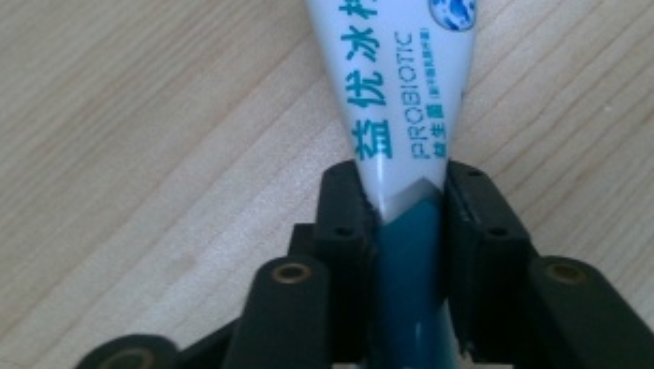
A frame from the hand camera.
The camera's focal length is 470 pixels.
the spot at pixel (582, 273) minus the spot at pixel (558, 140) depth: -4.7 cm
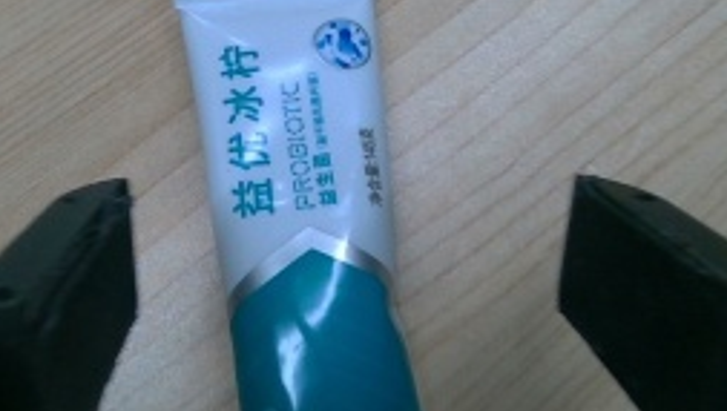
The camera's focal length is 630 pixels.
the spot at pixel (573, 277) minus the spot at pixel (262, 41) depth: -3.2 cm
